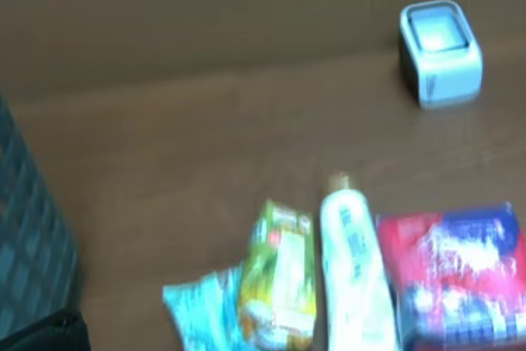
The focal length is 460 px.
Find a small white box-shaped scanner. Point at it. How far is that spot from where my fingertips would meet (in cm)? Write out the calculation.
Where the fingertips would meet: at (313, 335), depth ≈ 9.5 cm
Small white box-shaped scanner: at (439, 54), depth ≈ 60.0 cm
Forward = object depth - fingertip depth = 60.0 - 9.5 = 50.5 cm
Right of the fingertips ≈ 16.1 cm
Down from the fingertips ≈ -19.2 cm
Total distance = √(forward² + right² + down²) = √(50.5² + 16.1² + (-19.2)²) = 56.4 cm
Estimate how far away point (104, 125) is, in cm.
65.5
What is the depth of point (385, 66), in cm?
70.4
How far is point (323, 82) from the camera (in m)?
0.689
